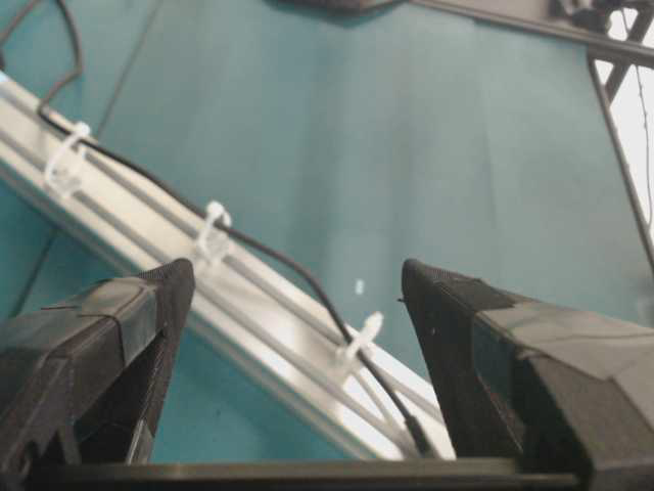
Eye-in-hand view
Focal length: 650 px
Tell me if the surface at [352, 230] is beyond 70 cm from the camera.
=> no
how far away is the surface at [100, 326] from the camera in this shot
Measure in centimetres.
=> 10.5
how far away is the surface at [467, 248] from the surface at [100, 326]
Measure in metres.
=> 0.441
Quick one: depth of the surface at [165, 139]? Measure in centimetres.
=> 52.9
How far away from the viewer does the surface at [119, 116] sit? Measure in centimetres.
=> 53.7
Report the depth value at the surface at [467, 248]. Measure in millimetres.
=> 518
